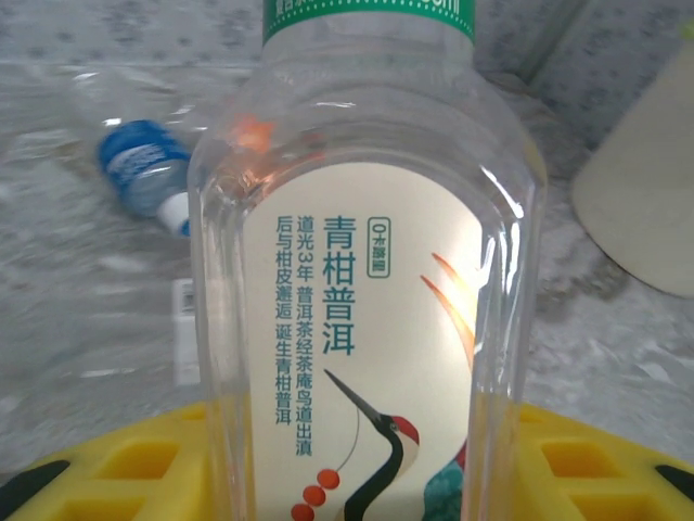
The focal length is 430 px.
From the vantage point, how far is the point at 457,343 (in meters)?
0.060

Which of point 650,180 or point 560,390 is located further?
point 650,180

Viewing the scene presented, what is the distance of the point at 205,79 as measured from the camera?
18.82 inches

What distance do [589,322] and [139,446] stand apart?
465mm

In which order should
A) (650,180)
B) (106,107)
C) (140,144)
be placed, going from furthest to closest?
(650,180)
(106,107)
(140,144)

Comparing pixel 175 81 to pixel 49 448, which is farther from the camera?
pixel 175 81

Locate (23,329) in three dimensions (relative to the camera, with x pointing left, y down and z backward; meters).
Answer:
(0.214, 0.044, -0.274)

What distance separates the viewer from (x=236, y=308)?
2.45 inches

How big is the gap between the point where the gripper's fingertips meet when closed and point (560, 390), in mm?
346

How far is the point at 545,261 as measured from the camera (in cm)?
47.3

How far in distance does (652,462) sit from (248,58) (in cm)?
57.9

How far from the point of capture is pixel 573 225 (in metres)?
0.529

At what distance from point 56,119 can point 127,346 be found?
0.781 ft

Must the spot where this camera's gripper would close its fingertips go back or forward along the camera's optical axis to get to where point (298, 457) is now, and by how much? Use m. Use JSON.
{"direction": "back", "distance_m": 0.034}

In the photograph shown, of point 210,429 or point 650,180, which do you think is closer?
point 210,429

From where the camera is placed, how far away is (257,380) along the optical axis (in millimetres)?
61

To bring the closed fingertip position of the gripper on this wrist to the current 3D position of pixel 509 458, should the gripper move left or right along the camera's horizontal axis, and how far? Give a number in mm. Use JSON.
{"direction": "right", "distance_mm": 22}

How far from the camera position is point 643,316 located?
18.46 inches

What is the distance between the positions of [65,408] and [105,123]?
0.267 metres

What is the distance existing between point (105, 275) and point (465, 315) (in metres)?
0.319

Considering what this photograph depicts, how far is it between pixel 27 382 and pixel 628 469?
313mm

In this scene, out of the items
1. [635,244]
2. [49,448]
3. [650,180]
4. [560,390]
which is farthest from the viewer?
[635,244]

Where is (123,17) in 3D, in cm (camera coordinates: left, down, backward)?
(23.7, -25.2, -43.5)

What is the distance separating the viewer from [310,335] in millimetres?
60

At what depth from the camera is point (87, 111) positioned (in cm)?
39.9

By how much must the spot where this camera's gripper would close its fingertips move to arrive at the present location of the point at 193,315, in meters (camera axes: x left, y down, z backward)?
(0.098, -0.002, -0.167)

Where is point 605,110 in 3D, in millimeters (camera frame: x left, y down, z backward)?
(-421, -250, -699)
